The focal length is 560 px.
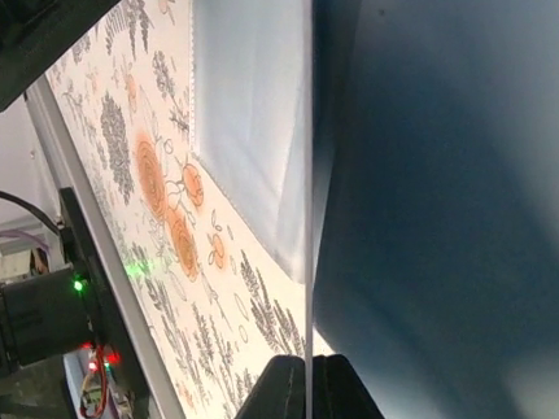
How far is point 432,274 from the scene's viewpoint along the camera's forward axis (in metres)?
0.086

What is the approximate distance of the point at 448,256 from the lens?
8.2 centimetres

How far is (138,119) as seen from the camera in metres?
0.256

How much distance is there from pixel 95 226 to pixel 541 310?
1.265 ft

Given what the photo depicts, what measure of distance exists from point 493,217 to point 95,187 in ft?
1.189

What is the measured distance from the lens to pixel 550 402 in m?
0.071

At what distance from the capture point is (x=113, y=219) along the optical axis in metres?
0.362

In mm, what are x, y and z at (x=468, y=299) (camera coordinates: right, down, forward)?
(27, 13, 80)

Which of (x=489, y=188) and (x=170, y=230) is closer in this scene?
(x=489, y=188)

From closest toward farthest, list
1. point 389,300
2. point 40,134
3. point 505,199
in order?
1. point 505,199
2. point 389,300
3. point 40,134

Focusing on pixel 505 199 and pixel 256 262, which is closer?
pixel 505 199

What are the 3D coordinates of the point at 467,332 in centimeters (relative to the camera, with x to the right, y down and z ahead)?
(2.8, 1.8, 8.2)

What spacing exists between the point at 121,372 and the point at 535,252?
374mm

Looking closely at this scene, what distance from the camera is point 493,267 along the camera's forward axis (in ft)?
0.244

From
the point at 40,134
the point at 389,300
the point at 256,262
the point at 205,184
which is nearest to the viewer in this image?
the point at 389,300

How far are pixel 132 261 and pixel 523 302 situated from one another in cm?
29.6

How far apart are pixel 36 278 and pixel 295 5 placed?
1.242 feet

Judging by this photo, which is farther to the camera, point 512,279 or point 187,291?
point 187,291

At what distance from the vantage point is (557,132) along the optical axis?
6.0 centimetres

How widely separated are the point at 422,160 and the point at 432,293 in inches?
0.84

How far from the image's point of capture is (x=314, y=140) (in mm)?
107

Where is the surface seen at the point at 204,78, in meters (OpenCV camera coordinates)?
(-0.020, -0.036, 0.152)

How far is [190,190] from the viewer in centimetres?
21.5
